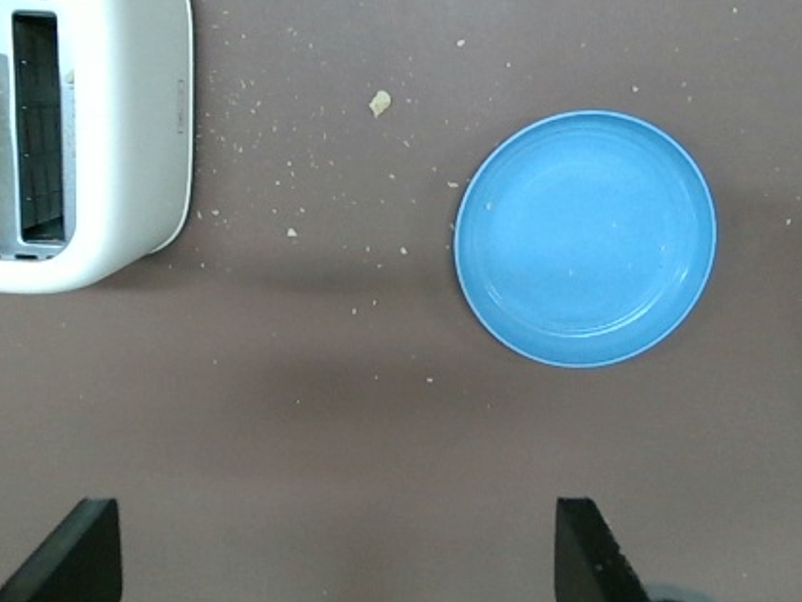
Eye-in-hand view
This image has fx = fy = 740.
To measure how far the toaster is from the gripper, holding the tape's zero end at the gripper, which way would the tape run as seen from the camera, left or right? -> left
If someone wants the gripper to back off from the toaster, which way, left or right, should they move it in the camera's view? -> right
